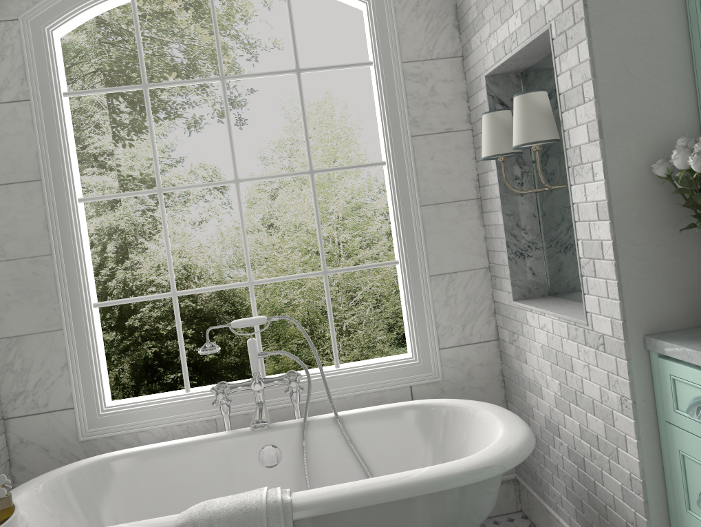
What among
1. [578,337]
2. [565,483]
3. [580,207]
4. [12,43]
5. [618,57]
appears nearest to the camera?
[618,57]

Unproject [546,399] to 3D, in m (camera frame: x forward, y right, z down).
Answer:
(2.74, 0.87, 0.60)

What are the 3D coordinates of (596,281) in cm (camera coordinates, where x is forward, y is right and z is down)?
(215, 86, 6)

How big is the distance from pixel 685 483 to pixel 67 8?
3.23 metres

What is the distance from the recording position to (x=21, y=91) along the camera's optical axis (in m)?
2.89

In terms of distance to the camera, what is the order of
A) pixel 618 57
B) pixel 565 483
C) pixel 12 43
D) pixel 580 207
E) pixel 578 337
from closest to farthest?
pixel 618 57 < pixel 580 207 < pixel 578 337 < pixel 565 483 < pixel 12 43

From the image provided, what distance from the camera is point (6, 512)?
6642 mm

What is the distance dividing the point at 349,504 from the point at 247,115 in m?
6.70

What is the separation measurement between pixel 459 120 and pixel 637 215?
134 centimetres

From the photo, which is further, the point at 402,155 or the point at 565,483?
the point at 402,155

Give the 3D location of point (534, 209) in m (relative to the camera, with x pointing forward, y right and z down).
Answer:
(2.94, 0.89, -0.26)

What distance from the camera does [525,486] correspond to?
3.15 m

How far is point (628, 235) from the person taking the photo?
79.4 inches

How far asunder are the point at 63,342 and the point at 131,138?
546 centimetres

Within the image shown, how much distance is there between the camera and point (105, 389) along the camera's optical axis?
3.04 metres

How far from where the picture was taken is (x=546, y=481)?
2.89 m

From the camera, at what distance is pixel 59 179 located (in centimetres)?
293

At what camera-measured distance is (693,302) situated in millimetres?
2056

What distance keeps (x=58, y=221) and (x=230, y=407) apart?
122 cm

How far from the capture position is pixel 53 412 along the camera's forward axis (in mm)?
2983

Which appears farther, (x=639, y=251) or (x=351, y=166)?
(x=351, y=166)

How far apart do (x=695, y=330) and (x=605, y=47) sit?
3.20ft

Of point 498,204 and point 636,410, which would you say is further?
point 498,204
